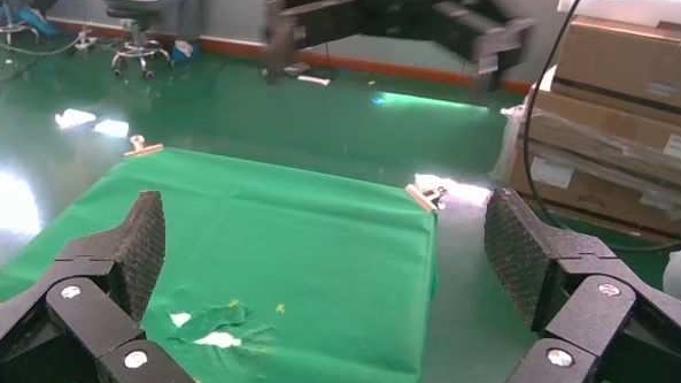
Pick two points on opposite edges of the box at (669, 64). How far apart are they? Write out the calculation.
Physical size ≈ 28.6 cm
Edge pixels: (665, 121), (673, 27)
Size in the image = √((673 − 665)² + (121 − 27)²) = 94 px
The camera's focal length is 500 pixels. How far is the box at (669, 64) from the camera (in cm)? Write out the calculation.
Distance from the camera = focal length × physical size ÷ size in the image = 500 × 28.6 ÷ 94 = 152.1 cm
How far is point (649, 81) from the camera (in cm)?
153.5
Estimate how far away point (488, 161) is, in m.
2.42
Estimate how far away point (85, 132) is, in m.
2.67
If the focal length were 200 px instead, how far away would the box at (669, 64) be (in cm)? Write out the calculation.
Distance from the camera = focal length × physical size ÷ size in the image = 200 × 28.6 ÷ 94 = 60.9 cm
